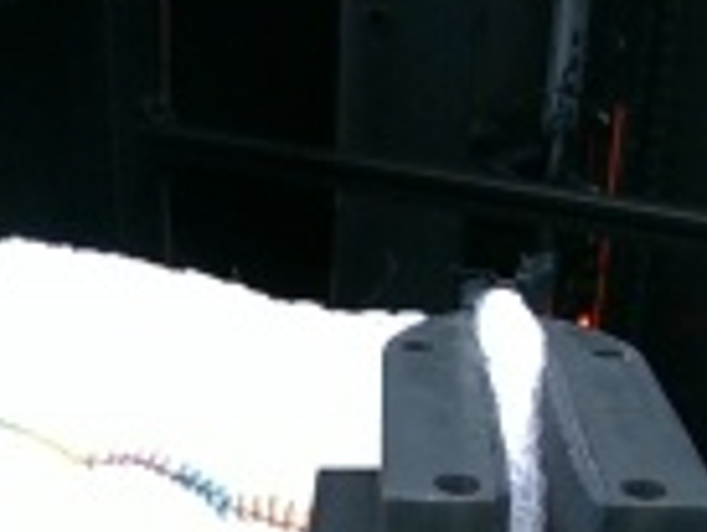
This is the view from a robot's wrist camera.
Give me the depth of the spot at (12,54). Write numbers in words.
Answer:
Five feet
Give me the depth of the spot at (585,18). Write numbers in words.
Answer:
Six feet
Give me the depth of the spot at (673,369). Write numbers in words.
Answer:
Six feet
